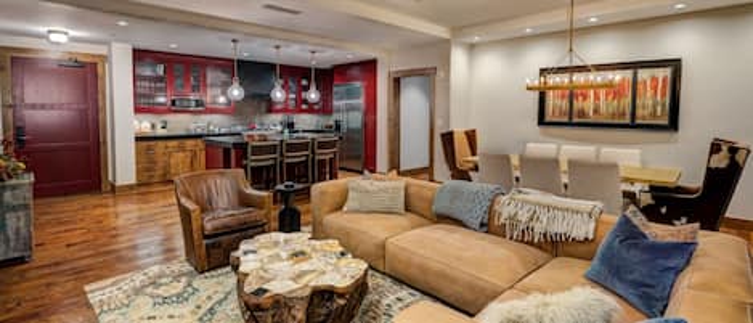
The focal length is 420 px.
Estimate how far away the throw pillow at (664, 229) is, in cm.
212.4
